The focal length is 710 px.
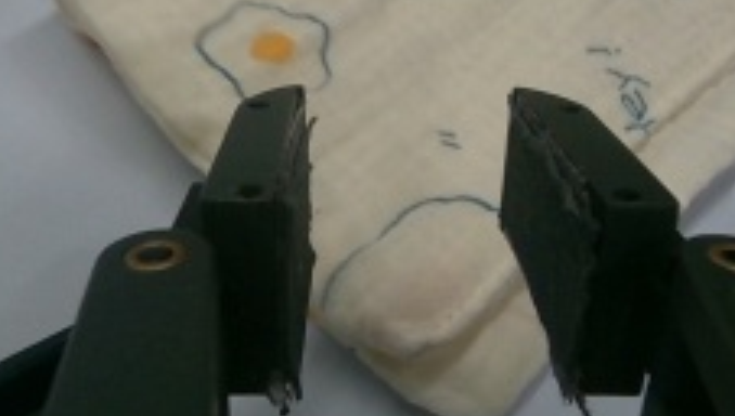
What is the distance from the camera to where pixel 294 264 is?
83mm

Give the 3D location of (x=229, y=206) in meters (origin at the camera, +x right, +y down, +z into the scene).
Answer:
(-0.015, 0.000, 0.077)

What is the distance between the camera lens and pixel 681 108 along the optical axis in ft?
0.574

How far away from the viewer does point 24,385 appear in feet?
0.229

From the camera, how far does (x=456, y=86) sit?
6.64 inches

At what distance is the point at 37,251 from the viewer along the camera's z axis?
0.135 m

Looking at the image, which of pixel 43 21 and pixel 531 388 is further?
pixel 43 21

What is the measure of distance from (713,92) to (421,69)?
0.077 meters

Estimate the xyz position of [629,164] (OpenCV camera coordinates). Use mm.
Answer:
(31, -5, 84)

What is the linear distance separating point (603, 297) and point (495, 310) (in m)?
0.055

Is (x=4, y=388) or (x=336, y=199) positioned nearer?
(x=4, y=388)

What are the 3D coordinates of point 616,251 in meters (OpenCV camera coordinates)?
(0.027, 0.005, 0.078)

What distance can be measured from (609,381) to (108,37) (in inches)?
4.64

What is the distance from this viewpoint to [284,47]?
15.8 cm

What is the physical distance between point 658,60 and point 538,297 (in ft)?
0.376

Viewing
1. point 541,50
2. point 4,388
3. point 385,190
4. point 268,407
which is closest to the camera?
point 4,388

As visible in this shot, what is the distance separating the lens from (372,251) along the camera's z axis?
0.136 m

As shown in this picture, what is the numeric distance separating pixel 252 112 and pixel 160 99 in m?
0.053

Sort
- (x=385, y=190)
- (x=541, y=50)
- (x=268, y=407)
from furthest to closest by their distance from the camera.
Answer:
(x=541, y=50)
(x=385, y=190)
(x=268, y=407)

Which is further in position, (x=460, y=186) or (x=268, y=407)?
(x=460, y=186)

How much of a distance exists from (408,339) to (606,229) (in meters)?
0.056

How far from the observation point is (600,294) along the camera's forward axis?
80 mm

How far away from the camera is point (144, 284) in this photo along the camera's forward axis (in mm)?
70
